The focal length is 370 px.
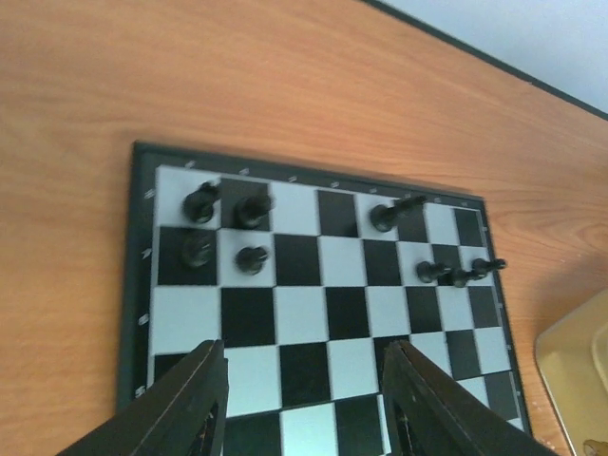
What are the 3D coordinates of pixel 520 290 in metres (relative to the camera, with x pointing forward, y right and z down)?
(0.336, 0.200, 0.056)

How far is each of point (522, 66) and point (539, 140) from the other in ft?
0.42

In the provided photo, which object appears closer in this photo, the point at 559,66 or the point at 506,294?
the point at 506,294

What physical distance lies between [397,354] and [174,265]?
5.22 inches

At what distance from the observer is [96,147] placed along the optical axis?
20.1cm

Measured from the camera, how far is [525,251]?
14.05 inches

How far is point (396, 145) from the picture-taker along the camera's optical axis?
0.31 m

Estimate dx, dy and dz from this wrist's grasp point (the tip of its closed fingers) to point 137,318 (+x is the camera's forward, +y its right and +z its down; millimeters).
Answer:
(78, -78, 7)

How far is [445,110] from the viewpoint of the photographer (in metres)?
0.36

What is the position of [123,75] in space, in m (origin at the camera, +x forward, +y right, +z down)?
(0.219, -0.106, -0.091)

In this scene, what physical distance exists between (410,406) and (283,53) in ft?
0.89

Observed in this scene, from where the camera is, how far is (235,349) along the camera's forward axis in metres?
0.19

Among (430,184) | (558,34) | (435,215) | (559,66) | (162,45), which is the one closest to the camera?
(162,45)

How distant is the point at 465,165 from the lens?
0.35 metres

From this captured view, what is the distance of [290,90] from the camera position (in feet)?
0.91

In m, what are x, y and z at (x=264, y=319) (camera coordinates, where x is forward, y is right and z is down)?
(0.201, -0.020, 0.049)

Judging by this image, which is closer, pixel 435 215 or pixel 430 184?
pixel 435 215

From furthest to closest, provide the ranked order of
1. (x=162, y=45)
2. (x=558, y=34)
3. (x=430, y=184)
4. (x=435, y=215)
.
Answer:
1. (x=558, y=34)
2. (x=430, y=184)
3. (x=435, y=215)
4. (x=162, y=45)

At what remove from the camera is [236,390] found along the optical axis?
0.603ft

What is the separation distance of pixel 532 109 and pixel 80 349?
508 millimetres

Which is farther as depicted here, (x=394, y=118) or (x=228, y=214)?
(x=394, y=118)

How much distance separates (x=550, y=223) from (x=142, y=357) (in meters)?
0.41

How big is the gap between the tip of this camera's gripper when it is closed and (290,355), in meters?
0.11

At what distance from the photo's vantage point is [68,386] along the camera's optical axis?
16.7 cm

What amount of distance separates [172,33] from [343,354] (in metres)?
0.23

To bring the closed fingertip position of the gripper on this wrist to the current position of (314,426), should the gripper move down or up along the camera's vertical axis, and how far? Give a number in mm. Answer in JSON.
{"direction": "down", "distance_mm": 70}

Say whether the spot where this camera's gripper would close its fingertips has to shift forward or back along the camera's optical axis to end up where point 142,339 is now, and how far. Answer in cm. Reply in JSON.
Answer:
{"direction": "forward", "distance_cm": 7.6}
